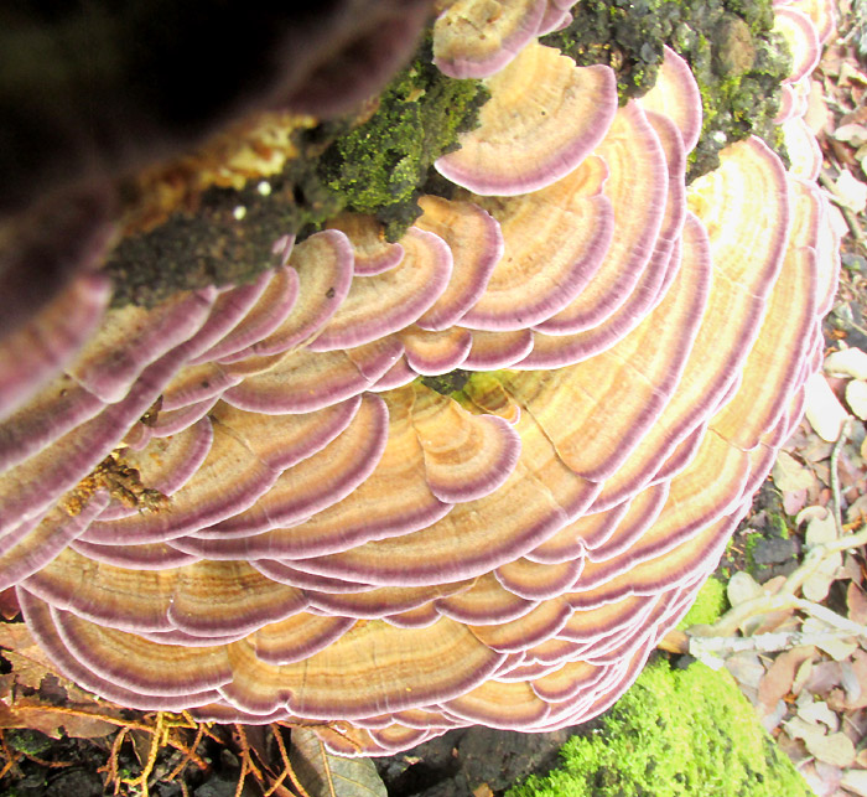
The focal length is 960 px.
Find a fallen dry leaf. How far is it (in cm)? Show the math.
Location: (823, 408)
Endpoints: (814, 373), (832, 441)
Apparent span = sqrt((832 - 814)^2 + (441 - 373)^2) = 70 px
Physical span: about 3.9 cm
Distance = focal length * physical span / apparent span = 960 * 3.9 / 70 = 53.5 cm
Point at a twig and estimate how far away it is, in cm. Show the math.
Location: (758, 643)
Endpoints: (689, 650), (865, 632)
Apparent span = sqrt((865 - 689)^2 + (650 - 632)^2) = 177 px
Physical span: about 8.7 cm
Distance = focal length * physical span / apparent span = 960 * 8.7 / 177 = 47.2 cm
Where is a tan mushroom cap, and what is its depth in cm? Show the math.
Location: (631, 218)
Endpoints: (593, 325), (643, 112)
Apparent span = sqrt((643 - 593)^2 + (325 - 112)^2) = 219 px
Physical span: about 5.2 cm
Distance = focal length * physical span / apparent span = 960 * 5.2 / 219 = 22.8 cm
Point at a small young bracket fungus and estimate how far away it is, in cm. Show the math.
Location: (533, 124)
Endpoints: (460, 185), (607, 67)
Apparent span = sqrt((607 - 460)^2 + (185 - 67)^2) = 189 px
Physical span: about 4.1 cm
Distance = focal length * physical span / apparent span = 960 * 4.1 / 189 = 20.8 cm
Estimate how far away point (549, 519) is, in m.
0.247
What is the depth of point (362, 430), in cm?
22.7
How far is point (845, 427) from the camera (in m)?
0.529
